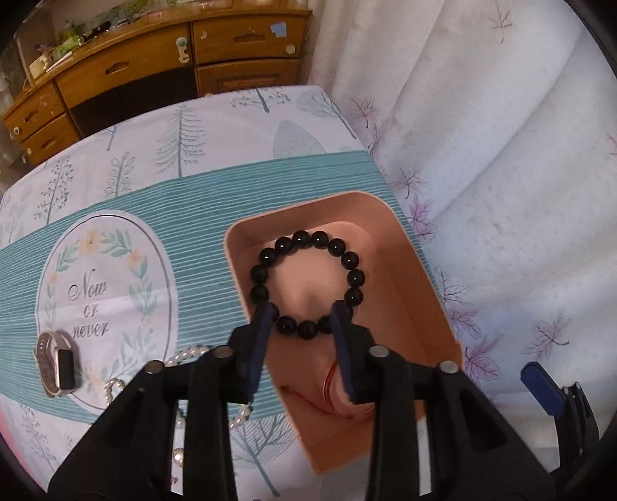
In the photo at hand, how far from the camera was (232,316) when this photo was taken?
0.559 feet

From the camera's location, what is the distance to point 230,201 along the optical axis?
8.32 inches

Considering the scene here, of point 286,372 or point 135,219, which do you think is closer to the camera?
point 286,372

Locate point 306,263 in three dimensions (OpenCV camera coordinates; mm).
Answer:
(4, 17, 194)

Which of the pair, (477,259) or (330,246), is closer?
(330,246)

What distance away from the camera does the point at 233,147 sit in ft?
0.789

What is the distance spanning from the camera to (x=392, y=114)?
1.137 feet

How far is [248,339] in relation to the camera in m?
0.085

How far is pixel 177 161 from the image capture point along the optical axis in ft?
0.731

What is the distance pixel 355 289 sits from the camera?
0.180 m

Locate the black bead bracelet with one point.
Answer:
(308, 281)

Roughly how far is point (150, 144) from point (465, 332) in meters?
0.561

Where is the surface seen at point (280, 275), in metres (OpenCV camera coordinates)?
(-0.017, 0.026, 0.186)

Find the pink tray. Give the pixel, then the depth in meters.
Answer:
[418, 269], 0.163 meters

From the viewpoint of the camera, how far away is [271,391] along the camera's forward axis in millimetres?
151

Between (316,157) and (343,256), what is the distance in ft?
0.394

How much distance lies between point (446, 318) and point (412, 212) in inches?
14.35

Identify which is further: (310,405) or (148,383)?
(310,405)

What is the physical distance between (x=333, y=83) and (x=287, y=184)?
454 millimetres
